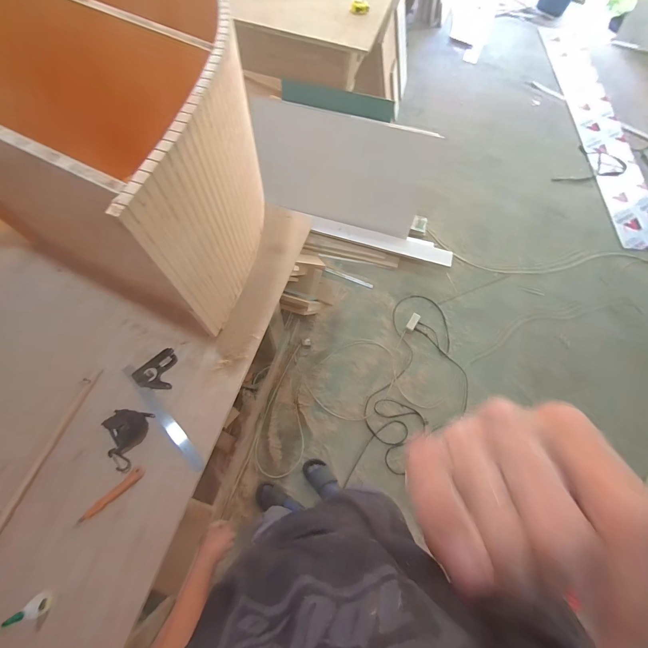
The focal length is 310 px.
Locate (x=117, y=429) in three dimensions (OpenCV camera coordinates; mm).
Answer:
(-443, 225, 666)

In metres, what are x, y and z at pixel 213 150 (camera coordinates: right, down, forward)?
(-0.189, -0.296, 0.529)

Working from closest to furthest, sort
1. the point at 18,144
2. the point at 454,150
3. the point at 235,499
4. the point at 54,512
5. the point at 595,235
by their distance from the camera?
the point at 18,144, the point at 54,512, the point at 235,499, the point at 595,235, the point at 454,150

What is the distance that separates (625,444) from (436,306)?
1166mm

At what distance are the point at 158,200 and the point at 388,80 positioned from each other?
215.1 centimetres

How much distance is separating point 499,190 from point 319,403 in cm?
196.6

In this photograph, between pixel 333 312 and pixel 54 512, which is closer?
pixel 54 512

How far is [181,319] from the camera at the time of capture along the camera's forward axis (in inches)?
31.36

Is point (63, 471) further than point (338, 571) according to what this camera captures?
Yes

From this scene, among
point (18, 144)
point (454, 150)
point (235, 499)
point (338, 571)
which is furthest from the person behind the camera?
point (454, 150)

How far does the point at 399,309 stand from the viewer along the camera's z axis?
1.739 meters

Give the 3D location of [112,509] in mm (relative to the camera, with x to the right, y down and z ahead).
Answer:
(-439, 384, 645)

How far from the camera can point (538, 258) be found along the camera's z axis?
1.877m

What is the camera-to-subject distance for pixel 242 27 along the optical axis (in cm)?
126.6

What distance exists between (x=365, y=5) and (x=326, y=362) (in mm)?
1607

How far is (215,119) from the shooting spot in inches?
20.12

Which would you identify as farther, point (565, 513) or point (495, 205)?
point (495, 205)

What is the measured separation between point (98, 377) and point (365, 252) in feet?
4.839

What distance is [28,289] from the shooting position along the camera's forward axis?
0.873 metres

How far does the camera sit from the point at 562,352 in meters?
1.706

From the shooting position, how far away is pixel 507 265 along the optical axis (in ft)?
6.146

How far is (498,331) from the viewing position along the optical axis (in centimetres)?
166.0

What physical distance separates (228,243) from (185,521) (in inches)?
39.60
